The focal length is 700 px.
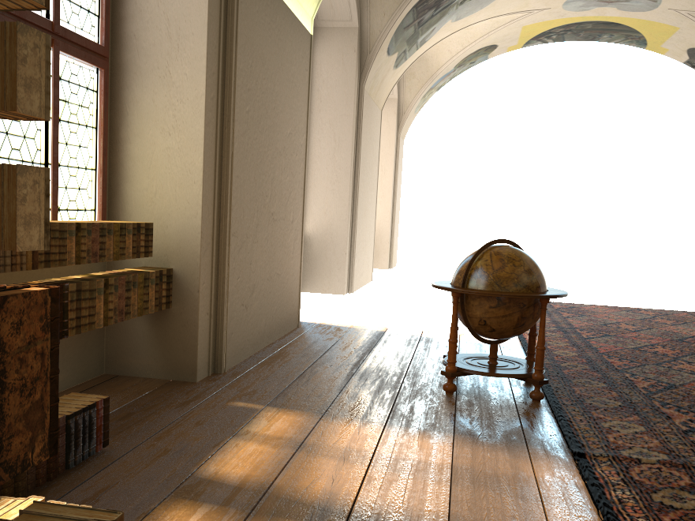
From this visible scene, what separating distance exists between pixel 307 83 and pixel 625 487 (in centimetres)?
686

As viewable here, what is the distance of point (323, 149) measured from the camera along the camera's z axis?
552 inches

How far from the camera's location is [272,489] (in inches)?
156

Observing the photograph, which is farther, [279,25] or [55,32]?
[279,25]

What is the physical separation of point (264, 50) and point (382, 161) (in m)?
14.3

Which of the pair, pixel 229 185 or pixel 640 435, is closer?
pixel 640 435

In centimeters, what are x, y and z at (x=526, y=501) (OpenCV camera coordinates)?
(103, 139, 397)

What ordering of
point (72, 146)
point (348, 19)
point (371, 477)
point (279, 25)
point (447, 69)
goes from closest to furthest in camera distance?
1. point (371, 477)
2. point (72, 146)
3. point (279, 25)
4. point (348, 19)
5. point (447, 69)

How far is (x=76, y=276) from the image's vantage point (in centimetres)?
517

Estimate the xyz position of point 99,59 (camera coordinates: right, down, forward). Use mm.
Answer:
(-2100, -1699, 6007)

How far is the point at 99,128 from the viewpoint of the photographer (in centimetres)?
615

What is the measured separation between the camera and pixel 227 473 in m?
4.17

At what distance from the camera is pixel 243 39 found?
6816 mm

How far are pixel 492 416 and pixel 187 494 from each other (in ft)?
9.26

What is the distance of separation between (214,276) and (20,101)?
4562 mm

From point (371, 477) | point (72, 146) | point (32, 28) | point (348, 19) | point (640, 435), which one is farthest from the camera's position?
point (348, 19)

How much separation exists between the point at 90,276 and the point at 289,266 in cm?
410

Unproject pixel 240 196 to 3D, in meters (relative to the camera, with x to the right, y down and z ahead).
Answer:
(-1.07, -0.64, 6.99)

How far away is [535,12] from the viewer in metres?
18.9

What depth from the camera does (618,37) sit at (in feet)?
70.9

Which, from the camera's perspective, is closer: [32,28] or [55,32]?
[32,28]

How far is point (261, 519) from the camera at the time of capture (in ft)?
11.7

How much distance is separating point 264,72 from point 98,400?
173 inches
